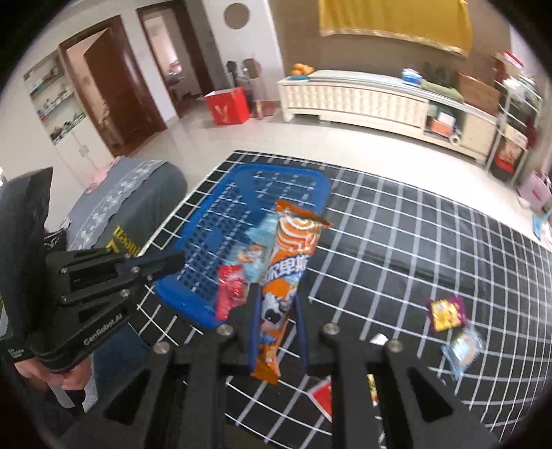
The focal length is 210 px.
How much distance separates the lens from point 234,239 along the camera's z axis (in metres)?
0.391

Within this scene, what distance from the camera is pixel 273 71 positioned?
159.2cm

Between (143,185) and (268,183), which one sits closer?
(268,183)

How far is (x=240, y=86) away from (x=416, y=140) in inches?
62.17

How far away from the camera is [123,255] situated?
14.2 cm

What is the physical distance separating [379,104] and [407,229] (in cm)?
129.3

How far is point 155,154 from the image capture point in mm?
1932

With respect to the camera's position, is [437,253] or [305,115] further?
[305,115]

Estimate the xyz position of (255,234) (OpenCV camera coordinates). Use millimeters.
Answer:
(-34, -1, 345)

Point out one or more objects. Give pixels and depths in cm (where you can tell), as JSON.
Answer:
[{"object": "blue mesh basket", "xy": [193, 297]}, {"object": "clear blue pack", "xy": [464, 347]}, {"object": "long orange snack packet", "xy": [290, 263], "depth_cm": 10.9}, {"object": "black grid mat", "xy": [414, 249], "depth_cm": 33.4}]

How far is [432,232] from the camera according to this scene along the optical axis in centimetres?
34.3

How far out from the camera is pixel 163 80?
2.013 metres

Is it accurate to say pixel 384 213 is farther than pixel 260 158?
No

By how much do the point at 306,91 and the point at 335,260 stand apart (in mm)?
1514

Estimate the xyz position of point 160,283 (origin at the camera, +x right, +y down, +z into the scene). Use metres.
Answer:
(-0.154, 0.065, 0.244)

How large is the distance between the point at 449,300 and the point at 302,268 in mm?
325

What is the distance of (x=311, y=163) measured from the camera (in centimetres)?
53.0

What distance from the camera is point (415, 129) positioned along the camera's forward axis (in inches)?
44.91
